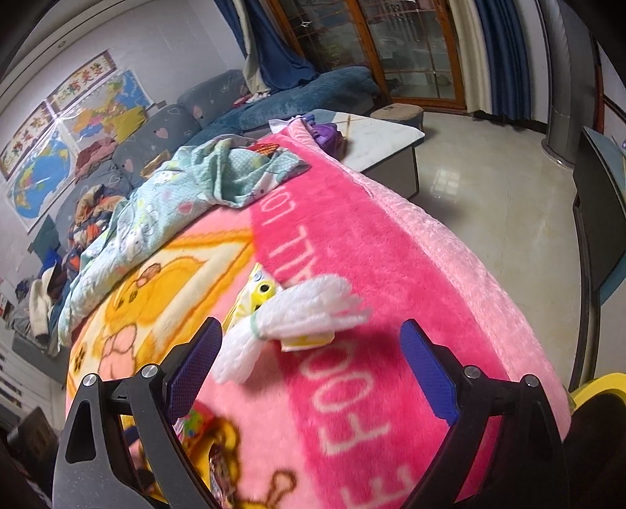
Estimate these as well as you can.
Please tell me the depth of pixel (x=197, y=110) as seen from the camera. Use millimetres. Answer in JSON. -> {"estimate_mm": 2071}
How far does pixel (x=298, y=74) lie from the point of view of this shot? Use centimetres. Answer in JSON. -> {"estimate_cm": 181.4}
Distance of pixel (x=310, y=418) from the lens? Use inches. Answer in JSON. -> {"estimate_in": 6.0}
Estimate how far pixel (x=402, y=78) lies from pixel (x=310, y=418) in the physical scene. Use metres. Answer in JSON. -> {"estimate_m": 2.537}
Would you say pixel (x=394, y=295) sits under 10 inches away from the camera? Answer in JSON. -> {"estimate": true}
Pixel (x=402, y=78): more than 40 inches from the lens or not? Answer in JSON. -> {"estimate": true}
